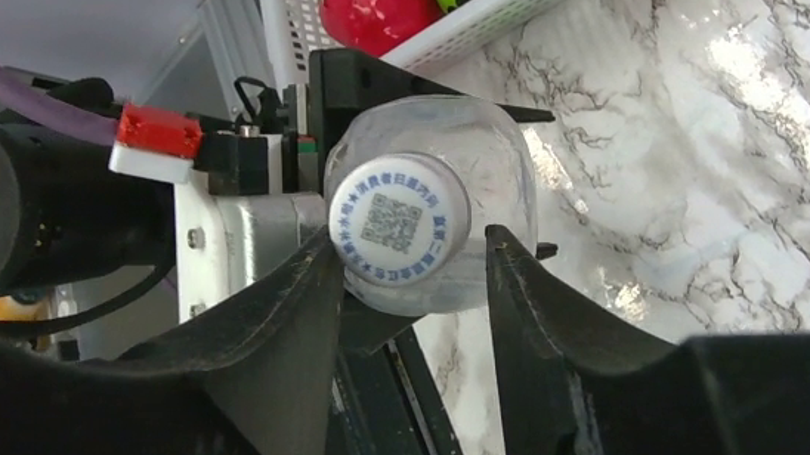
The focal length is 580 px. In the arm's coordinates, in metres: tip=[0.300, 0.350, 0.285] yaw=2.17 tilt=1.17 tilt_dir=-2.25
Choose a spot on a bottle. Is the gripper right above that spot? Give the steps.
Bottle: pixel (424, 172)
Spot straight below the gripper: (669, 261)
Gap right in the image ~ 0.015 m (measured in the arm's xy plane; from this camera angle, the point appears left of the landing spot)
Gap up in the image ~ 0.013 m
Image right, in the arm's axes = (cos(yaw), sin(yaw)) = (cos(2.17), sin(2.17)) = (-0.564, 0.826)
Image up, in the arm's axes = (-sin(yaw), cos(yaw)) = (-0.826, -0.564)
Move = gap right * image right + gap up * image up = 0.015 * (-0.564, 0.826) + 0.013 * (-0.826, -0.564) = (-0.019, 0.005) m
New position = tip + move = (0.300, 0.350) + (-0.019, 0.005) = (0.281, 0.355) m
Length of the move = sqrt((-0.019)**2 + 0.005**2) = 0.01965 m
Lined up (within 0.02 m)? 0.01965 < 0.02, so yes
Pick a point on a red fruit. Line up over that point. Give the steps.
Red fruit: pixel (379, 2)
Spot straight below the gripper: (669, 261)
Gap right in the image ~ -0.165 m
Gap up in the image ~ 0.190 m
Image right, in the arm's axes = (cos(yaw), sin(yaw)) = (cos(2.17), sin(2.17)) = (-0.564, 0.826)
Image up, in the arm's axes = (-sin(yaw), cos(yaw)) = (-0.826, -0.564)
Move = gap right * image right + gap up * image up = -0.165 * (-0.564, 0.826) + 0.190 * (-0.826, -0.564) = (-0.064, -0.243) m
New position = tip + move = (0.300, 0.350) + (-0.064, -0.243) = (0.236, 0.107) m
Length of the move = sqrt((-0.064)**2 + (-0.243)**2) = 0.251 m
Lined up already (within 0.02 m)? 0.251 >= 0.02, so no
